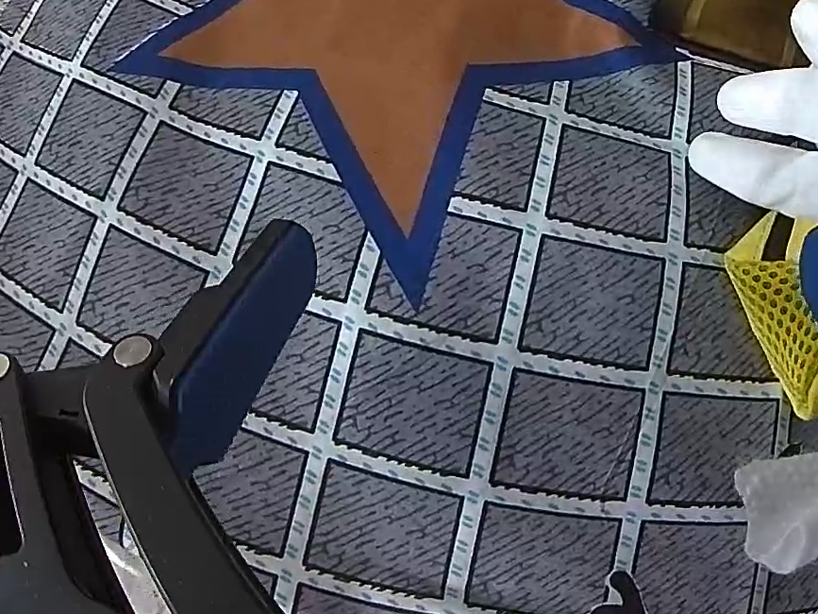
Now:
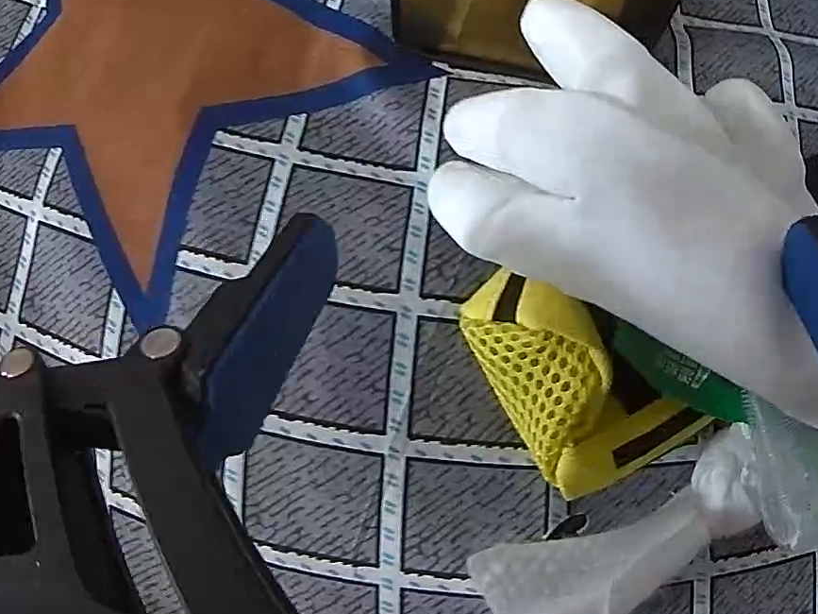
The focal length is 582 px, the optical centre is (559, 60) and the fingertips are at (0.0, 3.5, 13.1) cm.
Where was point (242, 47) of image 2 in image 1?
[499, 14]
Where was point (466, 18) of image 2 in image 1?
[703, 11]
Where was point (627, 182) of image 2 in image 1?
out of view
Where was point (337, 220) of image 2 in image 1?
[609, 176]
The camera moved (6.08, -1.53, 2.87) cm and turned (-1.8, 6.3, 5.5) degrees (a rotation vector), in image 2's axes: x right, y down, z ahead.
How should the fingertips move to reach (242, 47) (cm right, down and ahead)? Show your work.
In image 1: (499, 14)
Lens distortion: too large to triangulate
Depth ≈ 17.3 cm
Right of the camera ≈ -10.6 cm
Down from the camera ≈ -0.4 cm
From the fingertips = (right, down, depth) − fingertips = (-10.6, -0.4, 17.3) − (0.0, 3.5, 13.1) = (-10.6, -3.9, 4.2) cm
Between the fingers? no
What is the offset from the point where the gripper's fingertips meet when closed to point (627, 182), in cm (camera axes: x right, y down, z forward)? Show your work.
In image 1: out of view, so can't triangulate
Depth ≈ 11.3 cm
Right of the camera = (x − centre x) × depth ÷ focal length = (627 − 559) × 11.3 ÷ 582 = 1.3 cm
Down from the camera = (y − centre y) × depth ÷ focal length = (182 − 60) × 11.3 ÷ 582 = 2.4 cm
From the fingertips = (right, down, depth) − fingertips = (1.3, 2.4, 11.3) − (0.0, 3.5, 13.1) = (1.3, -1.1, -1.8) cm
Between the fingers? maybe
